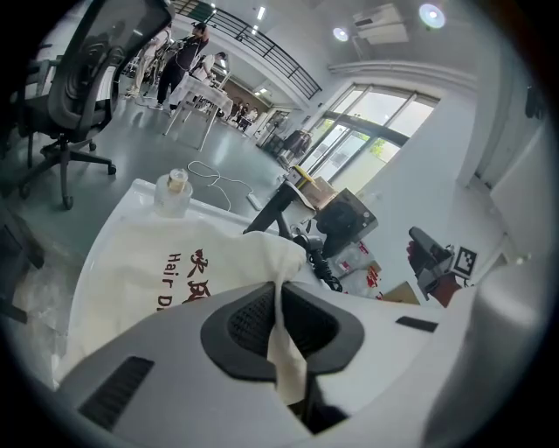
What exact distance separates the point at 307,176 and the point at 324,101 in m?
3.969

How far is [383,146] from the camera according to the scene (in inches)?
90.77

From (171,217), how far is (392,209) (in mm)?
2589

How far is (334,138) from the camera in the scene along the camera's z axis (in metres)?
3.394

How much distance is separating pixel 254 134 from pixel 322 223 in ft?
20.022

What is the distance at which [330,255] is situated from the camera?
1607 mm

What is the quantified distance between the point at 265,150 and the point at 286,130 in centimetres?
126.1

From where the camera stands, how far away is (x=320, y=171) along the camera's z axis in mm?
3552

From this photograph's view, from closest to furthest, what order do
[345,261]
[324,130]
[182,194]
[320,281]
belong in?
1. [182,194]
2. [320,281]
3. [345,261]
4. [324,130]

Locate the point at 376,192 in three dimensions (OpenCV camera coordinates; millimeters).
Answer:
(1779, -482, 2020)

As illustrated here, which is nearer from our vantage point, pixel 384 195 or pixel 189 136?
pixel 189 136

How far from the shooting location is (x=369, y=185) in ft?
7.021

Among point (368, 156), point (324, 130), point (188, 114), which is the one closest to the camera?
point (188, 114)

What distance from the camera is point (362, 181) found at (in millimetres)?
2557

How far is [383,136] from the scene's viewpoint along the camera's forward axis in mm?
2267

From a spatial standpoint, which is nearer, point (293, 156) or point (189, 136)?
point (189, 136)

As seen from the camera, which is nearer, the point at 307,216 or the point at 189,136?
the point at 189,136

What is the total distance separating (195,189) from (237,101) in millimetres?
6121

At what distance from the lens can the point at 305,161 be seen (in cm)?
409.6

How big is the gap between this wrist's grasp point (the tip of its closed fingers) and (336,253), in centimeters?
168.2

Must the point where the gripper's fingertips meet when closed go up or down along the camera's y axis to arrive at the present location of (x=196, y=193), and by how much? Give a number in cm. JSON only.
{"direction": "up", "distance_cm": 25.6}

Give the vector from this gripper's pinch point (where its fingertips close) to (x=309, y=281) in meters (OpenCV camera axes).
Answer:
(0.093, 0.139, 0.268)

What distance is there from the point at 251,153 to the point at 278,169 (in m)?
0.869

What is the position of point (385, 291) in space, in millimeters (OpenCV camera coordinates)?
(1620, 1090, 1487)

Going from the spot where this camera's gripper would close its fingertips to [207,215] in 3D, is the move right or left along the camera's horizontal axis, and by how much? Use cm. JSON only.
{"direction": "left", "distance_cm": 17.7}

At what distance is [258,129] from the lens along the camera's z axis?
5738 mm

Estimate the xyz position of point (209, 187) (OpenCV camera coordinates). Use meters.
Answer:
(-0.626, -0.288, 1.123)
